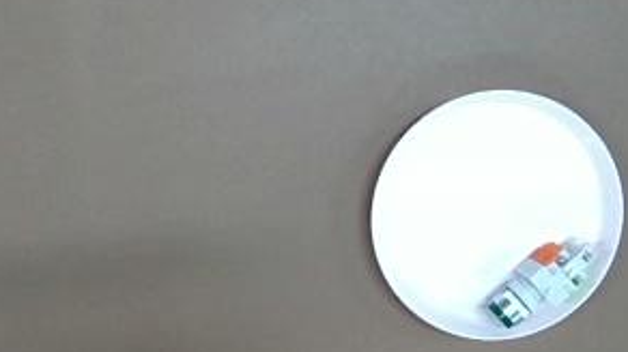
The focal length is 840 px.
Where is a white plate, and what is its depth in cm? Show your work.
Pixel: (465, 192)
Edge pixels: (368, 215), (624, 215)
Span in the image = 624 − 368 = 256 px
True span ≈ 19.0 cm
Depth = focal length × true span / span in the image = 840 × 19.0 / 256 = 62.3 cm
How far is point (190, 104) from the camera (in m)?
0.614
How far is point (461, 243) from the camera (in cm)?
62.5
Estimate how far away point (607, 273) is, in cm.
63.3
